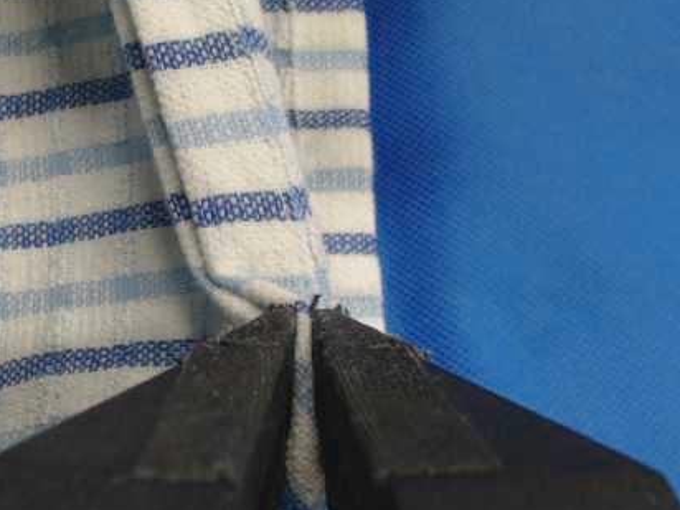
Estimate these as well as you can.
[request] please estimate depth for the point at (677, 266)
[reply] Around 220 mm.
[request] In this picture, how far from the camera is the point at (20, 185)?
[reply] Around 196 mm.
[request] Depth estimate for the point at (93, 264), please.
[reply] Around 193 mm.
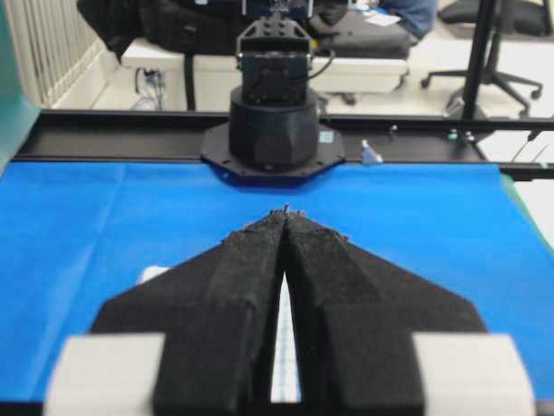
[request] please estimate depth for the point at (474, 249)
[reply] Around 666 mm.
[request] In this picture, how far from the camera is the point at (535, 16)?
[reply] Around 2819 mm.
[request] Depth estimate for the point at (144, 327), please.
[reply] Around 76 mm.
